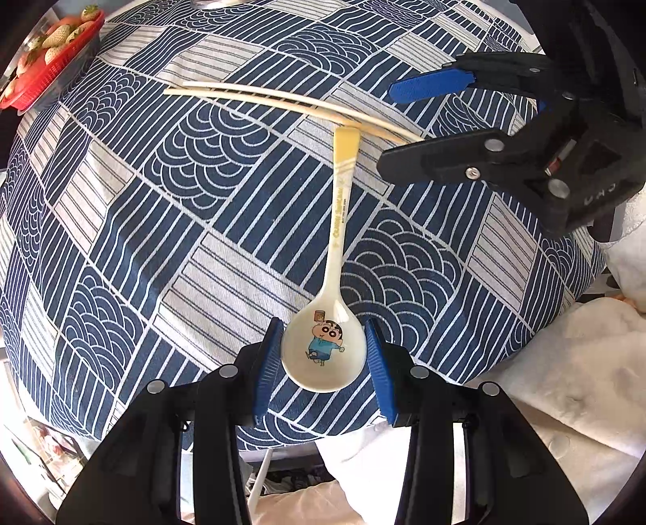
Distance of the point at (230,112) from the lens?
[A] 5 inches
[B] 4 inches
A
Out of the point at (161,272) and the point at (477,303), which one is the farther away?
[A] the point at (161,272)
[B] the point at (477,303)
B
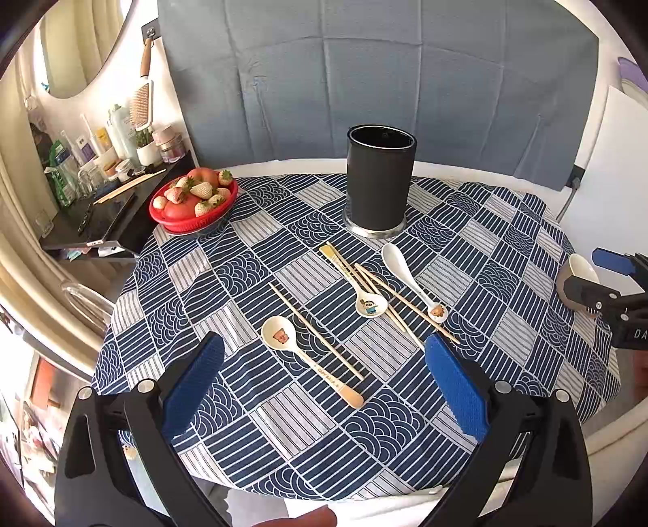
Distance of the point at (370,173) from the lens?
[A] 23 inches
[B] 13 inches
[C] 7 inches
B
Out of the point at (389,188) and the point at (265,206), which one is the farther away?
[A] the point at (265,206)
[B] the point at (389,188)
A
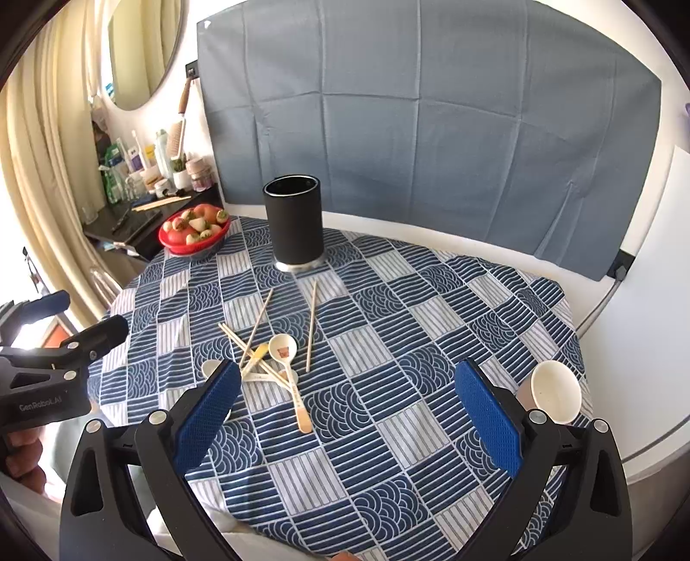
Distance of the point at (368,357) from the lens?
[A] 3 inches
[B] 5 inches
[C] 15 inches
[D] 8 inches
C
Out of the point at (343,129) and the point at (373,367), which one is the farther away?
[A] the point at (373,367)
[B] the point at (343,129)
B
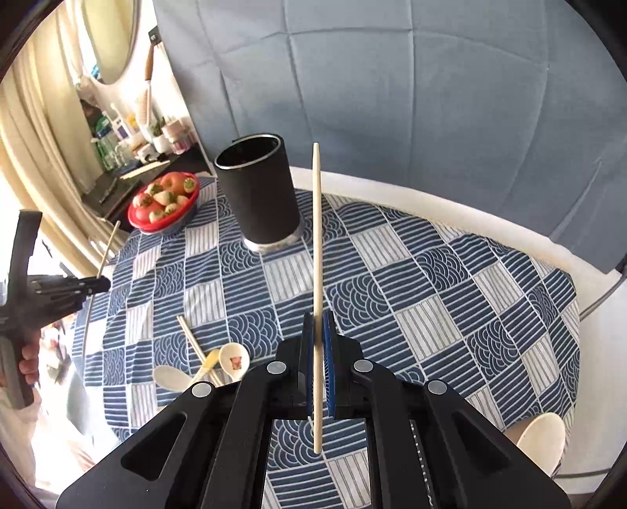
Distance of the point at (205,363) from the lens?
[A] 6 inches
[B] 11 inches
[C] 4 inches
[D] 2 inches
B
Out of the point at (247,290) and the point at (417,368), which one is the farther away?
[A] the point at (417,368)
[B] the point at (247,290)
B
